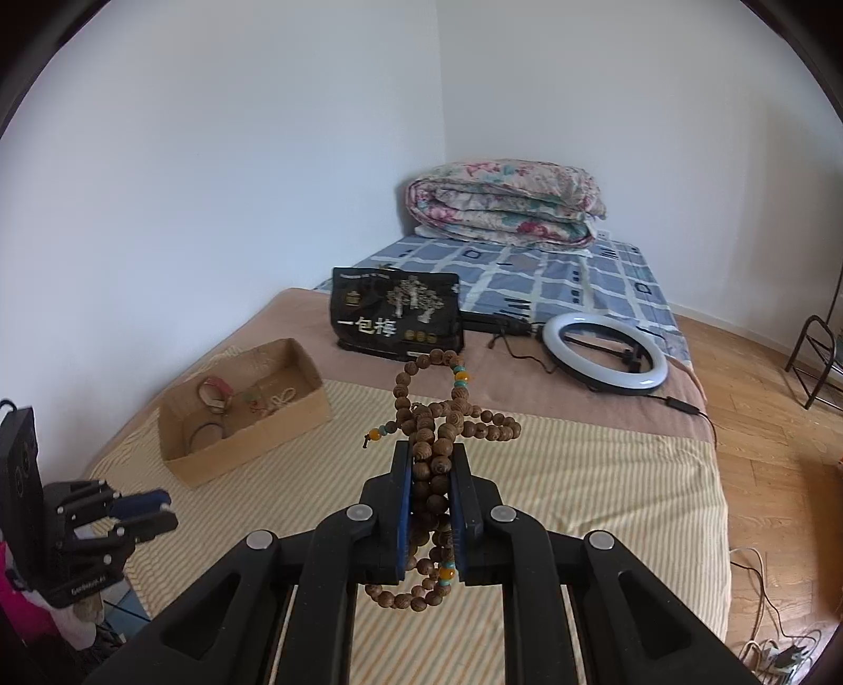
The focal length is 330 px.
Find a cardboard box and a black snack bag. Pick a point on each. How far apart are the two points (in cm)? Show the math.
Cardboard box: at (267, 369), depth ≈ 51.3 cm
Black snack bag: at (384, 312), depth ≈ 53.8 cm
Difference in the image plane ≈ 22.4 cm
Depth difference = 53.8 - 51.3 = 2.5 cm
Straight-line distance = sqrt(difference in the image plane^2 + depth difference^2) = sqrt(22.4^2 + 2.5^2) = 22.5 cm
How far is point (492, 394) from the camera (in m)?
0.477
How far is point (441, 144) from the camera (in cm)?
134.9
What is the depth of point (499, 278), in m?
0.874
